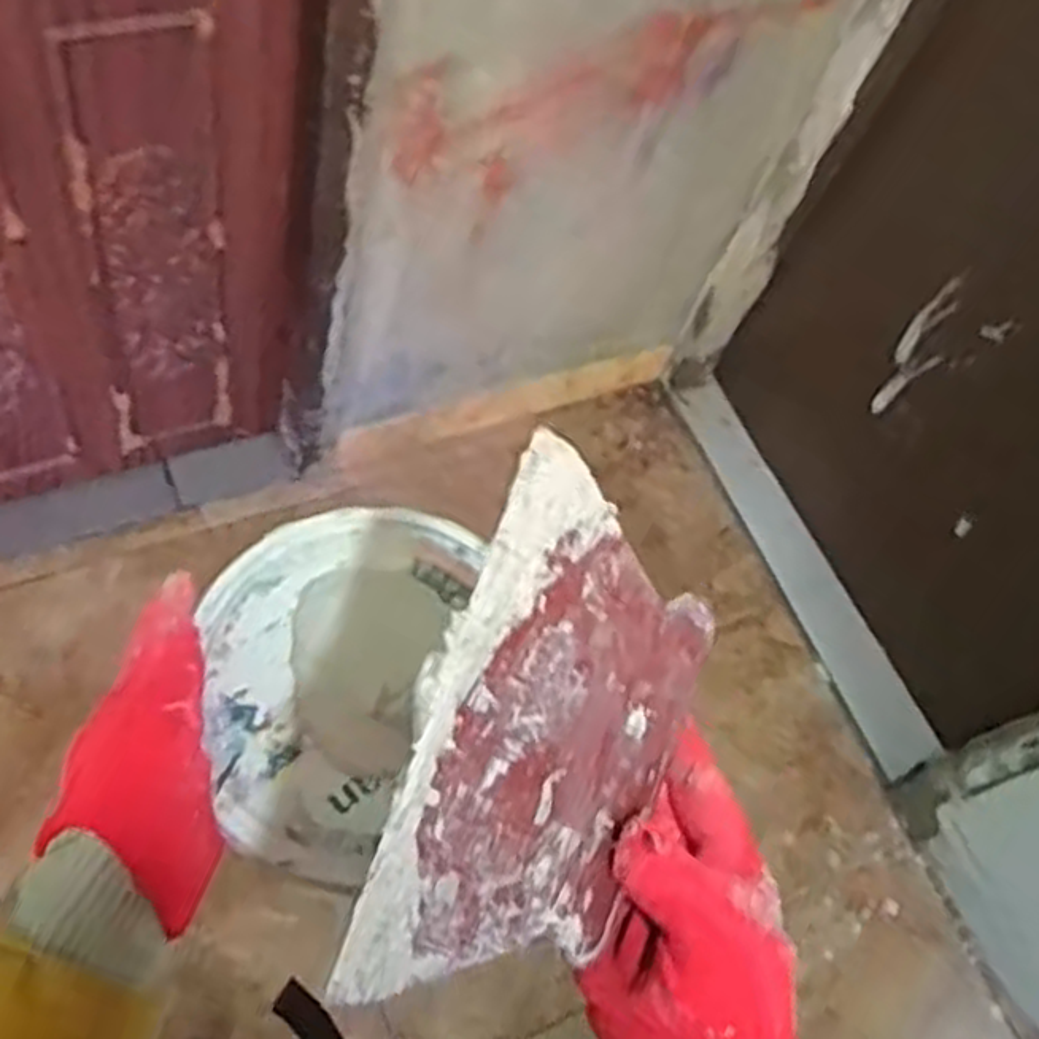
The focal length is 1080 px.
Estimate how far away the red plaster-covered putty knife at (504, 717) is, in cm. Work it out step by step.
Edges: (556, 432), (355, 1006)
Real span across the view ≈ 19.9 cm
Span in the image = √((556 − 355)² + (1006 − 432)²) = 608 px
Depth = focal length × real span / span in the image = 1080 × 19.9 / 608 = 35.3 cm
